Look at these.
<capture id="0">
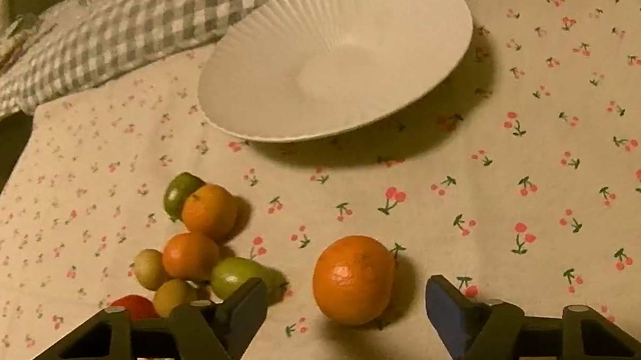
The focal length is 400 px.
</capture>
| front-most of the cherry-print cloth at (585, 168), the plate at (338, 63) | the cherry-print cloth |
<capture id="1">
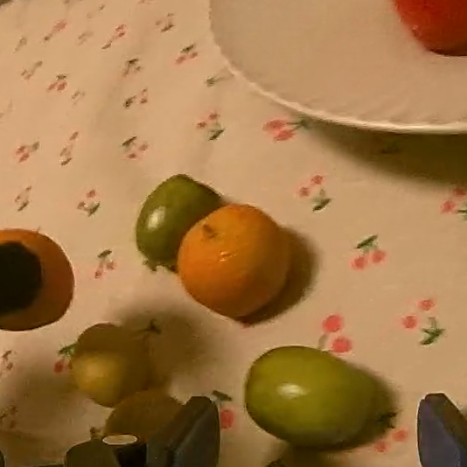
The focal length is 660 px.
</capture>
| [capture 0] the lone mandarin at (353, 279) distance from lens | 7in |
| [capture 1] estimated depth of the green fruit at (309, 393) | 7in |
